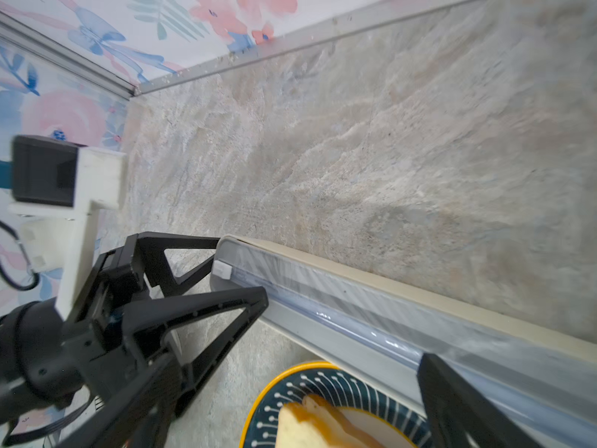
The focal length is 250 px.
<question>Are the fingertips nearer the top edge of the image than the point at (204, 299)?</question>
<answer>no</answer>
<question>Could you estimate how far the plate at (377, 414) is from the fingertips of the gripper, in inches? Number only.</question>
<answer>5.0</answer>
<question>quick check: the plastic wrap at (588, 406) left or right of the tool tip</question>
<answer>right</answer>
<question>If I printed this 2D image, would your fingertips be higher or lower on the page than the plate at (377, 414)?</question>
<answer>higher</answer>
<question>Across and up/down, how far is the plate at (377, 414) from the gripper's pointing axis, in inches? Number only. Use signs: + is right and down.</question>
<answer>(2.1, 4.2)</answer>
